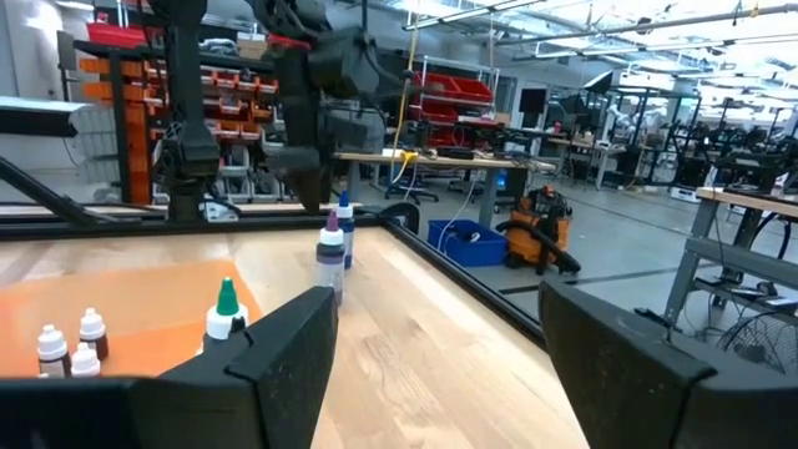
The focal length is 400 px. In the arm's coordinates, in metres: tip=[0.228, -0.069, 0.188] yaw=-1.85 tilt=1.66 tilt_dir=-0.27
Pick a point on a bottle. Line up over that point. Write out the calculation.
Bottle: at (54, 354)
Where the gripper would land: below the image
Gap right in the image ~ -0.281 m
Gap up in the image ~ 0.182 m
Image right, in the arm's axes = (cos(yaw), sin(yaw)) = (cos(-1.85), sin(-1.85)) = (-0.276, -0.961)
Image up, in the arm's axes = (-sin(yaw), cos(yaw)) = (0.961, -0.276)
Move = gap right * image right + gap up * image up = -0.281 * (-0.276, -0.961) + 0.182 * (0.961, -0.276) = (0.252, 0.220) m
New position = tip + move = (0.228, -0.069) + (0.252, 0.220) = (0.480, 0.151) m
Distance to move = sqrt(0.252**2 + 0.220**2) = 0.335 m
Already lined up (within 0.02 m)? 0.335 >= 0.02, so no
